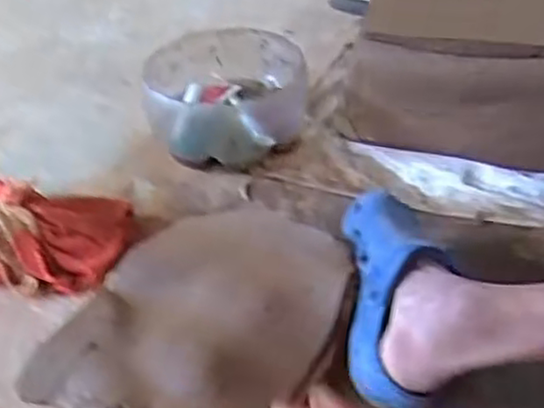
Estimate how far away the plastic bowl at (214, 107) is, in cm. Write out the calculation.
Endpoints: (142, 98), (308, 98)
Actual size ≈ 25.4 cm
Apparent size = 308 − 142 = 166 px
Focal length ≈ 700 px
Depth = focal length × actual size / apparent size = 700 × 25.4 / 166 = 107.1 cm
